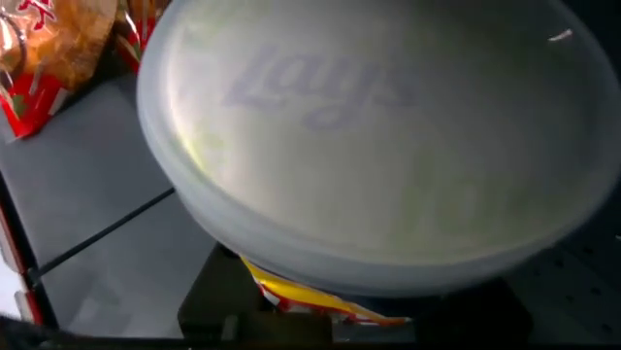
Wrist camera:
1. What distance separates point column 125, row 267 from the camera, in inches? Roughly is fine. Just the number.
10
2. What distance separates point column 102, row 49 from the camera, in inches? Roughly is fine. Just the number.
13
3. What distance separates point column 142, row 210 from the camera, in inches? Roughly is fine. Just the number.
11
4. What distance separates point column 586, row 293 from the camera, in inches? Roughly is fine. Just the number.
9
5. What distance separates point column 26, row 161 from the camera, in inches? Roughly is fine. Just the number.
12
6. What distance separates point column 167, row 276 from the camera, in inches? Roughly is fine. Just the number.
10
